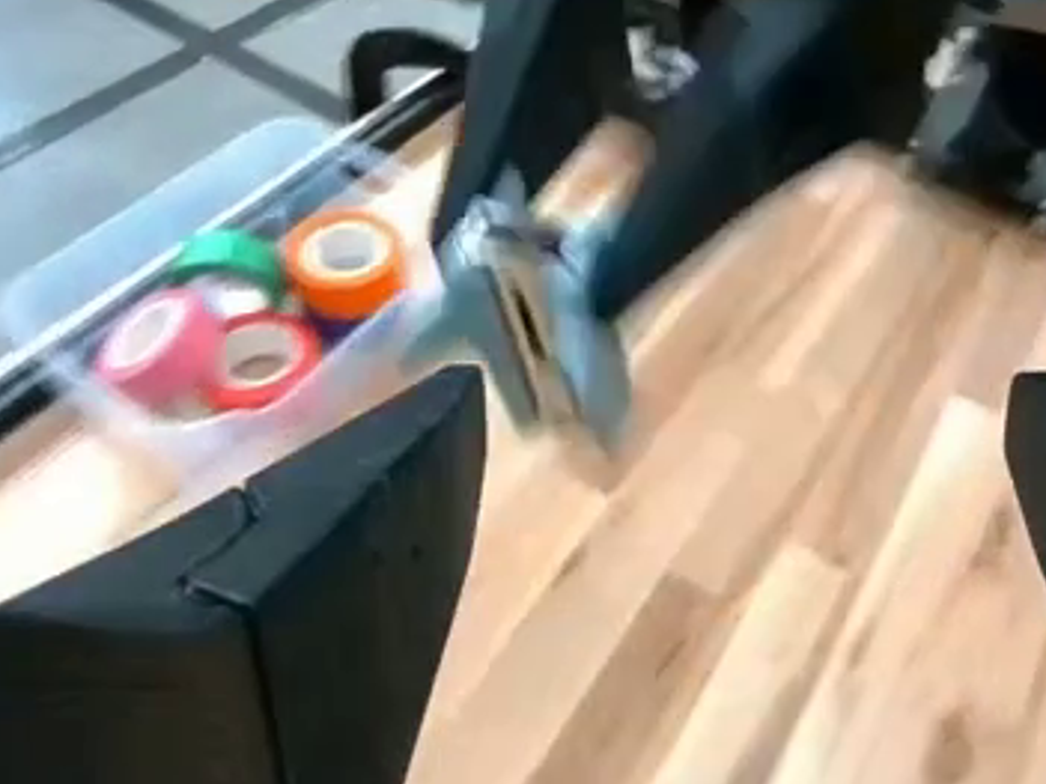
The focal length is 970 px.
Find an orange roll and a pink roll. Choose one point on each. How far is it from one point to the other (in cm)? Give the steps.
Orange roll: pixel (341, 248), depth ≈ 55.2 cm
Pink roll: pixel (162, 344), depth ≈ 48.8 cm
Offset in the image plane ≈ 8.6 cm
Depth offset = 55.2 - 48.8 = 6.4 cm
Total distance = sqrt(offset in the image plane^2 + depth offset^2) = sqrt(8.6^2 + 6.4^2) = 10.7 cm
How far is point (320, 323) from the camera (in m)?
0.54
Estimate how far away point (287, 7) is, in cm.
235.5
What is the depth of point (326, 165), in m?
0.59
